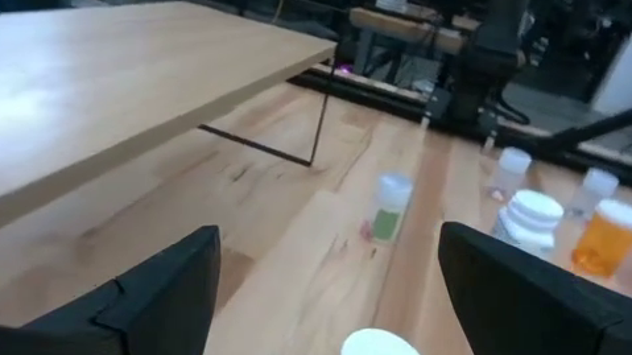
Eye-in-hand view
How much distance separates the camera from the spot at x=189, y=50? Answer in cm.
31.3 centimetres
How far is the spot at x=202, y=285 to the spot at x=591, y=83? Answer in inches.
166.4 inches
